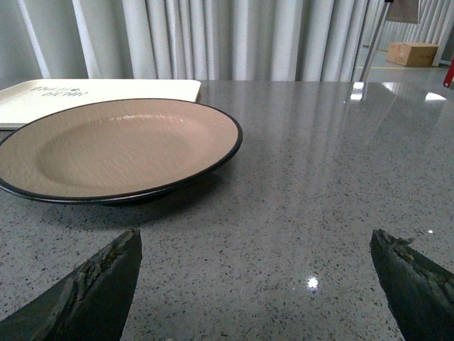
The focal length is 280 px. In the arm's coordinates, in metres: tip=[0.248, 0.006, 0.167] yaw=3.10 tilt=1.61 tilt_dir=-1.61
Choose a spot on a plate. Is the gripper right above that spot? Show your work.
Plate: at (121, 142)
Where the gripper would land: below the picture
Gap right in the picture ≈ -0.130 m
Gap up in the picture ≈ 0.223 m
Picture right, in the arm's axes = (cos(yaw), sin(yaw)) = (cos(3.10), sin(3.10)) = (-0.999, 0.042)
Picture up, in the arm's axes = (-sin(yaw), cos(yaw)) = (-0.042, -0.999)
Move = gap right · picture right + gap up · picture up = -0.130 · (-0.999, 0.042) + 0.223 · (-0.042, -0.999) = (0.121, -0.228) m
Goal = tip + move = (0.248, 0.006) + (0.121, -0.228) = (0.369, -0.222) m
Distance to move = √(0.121² + (-0.228)²) = 0.258 m
Lined up (within 0.02 m)? 0.258 ≥ 0.02, so no
